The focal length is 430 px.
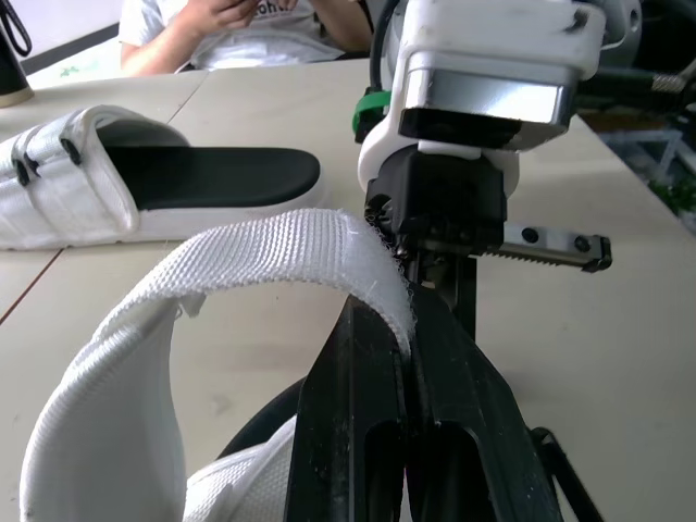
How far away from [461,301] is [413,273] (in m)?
0.019

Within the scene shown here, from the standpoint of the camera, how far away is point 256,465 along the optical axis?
0.325ft

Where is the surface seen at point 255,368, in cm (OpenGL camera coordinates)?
(-4.4, -5.0, -20.2)

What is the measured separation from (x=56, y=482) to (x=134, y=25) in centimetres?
108.9

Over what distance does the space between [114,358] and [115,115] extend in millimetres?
249

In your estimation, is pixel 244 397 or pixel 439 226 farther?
pixel 244 397

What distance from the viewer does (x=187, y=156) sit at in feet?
0.999

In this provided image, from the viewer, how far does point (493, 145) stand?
0.126 metres

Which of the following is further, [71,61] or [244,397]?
[71,61]

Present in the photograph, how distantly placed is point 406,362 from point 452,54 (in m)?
0.070

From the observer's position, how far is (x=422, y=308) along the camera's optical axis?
0.075 m

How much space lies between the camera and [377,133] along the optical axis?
15.8 cm

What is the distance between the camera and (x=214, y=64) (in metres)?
0.894

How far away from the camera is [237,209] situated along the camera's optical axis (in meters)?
0.259

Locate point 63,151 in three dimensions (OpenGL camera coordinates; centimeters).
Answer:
(-16.2, 6.3, -24.1)

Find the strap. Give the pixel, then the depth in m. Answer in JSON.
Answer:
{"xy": [295, 245], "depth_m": 0.071}

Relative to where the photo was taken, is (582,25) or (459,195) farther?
(459,195)

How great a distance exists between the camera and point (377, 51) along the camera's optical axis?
19.1 centimetres
